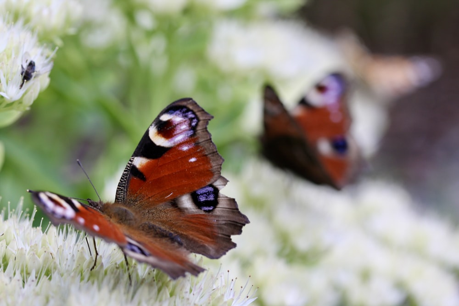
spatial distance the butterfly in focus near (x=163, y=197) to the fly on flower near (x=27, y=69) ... 3.5 cm
